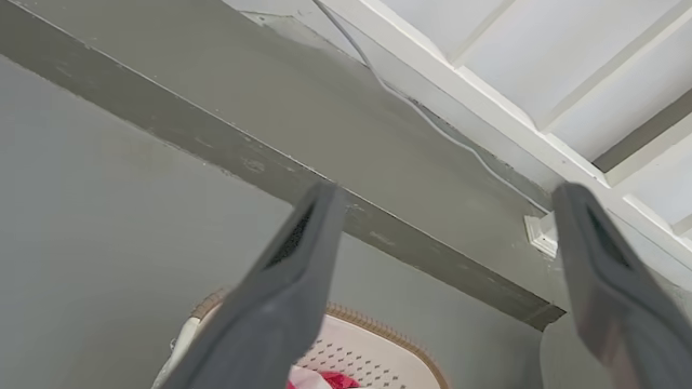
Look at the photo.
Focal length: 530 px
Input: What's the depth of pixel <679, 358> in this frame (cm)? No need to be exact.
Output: 6 cm from the camera.
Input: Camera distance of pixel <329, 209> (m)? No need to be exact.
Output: Depth: 0.10 m.
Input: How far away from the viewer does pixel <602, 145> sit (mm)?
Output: Roughly 1120 mm.
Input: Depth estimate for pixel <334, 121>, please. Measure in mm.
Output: Around 841 mm.
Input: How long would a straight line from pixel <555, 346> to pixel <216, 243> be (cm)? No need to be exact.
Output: 48 cm
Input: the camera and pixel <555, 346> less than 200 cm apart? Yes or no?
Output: yes
